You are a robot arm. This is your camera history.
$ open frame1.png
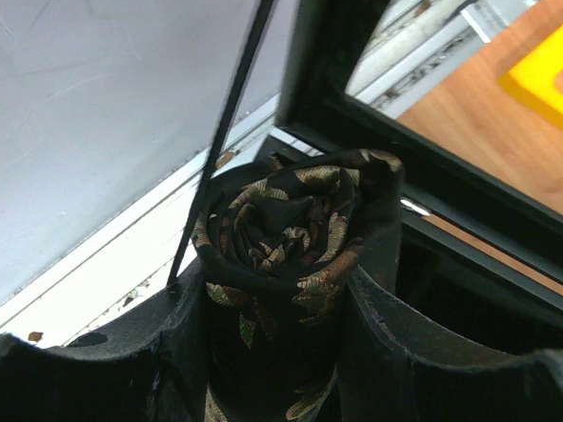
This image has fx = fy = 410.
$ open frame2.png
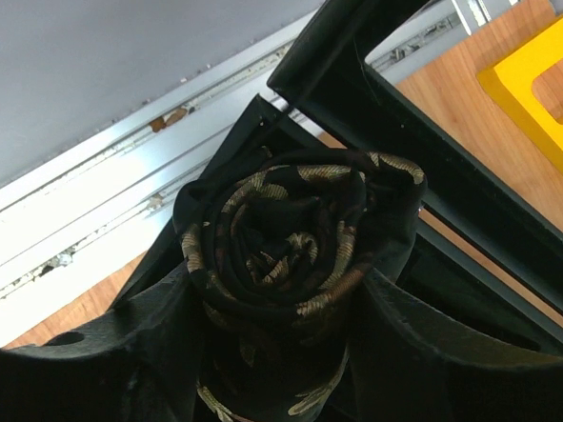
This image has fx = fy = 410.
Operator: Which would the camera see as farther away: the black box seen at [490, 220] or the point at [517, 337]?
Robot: the point at [517, 337]
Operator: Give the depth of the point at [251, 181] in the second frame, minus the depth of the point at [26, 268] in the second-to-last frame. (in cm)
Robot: -13.7cm
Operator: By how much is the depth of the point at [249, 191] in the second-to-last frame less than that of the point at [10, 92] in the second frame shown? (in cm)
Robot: 9.7cm
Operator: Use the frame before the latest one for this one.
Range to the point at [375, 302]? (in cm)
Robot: 9.9cm
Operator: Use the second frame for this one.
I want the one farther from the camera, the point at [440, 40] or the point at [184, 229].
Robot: the point at [440, 40]
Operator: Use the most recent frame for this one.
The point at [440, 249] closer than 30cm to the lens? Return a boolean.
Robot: true
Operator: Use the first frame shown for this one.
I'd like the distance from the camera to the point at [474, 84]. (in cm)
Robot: 25.7cm
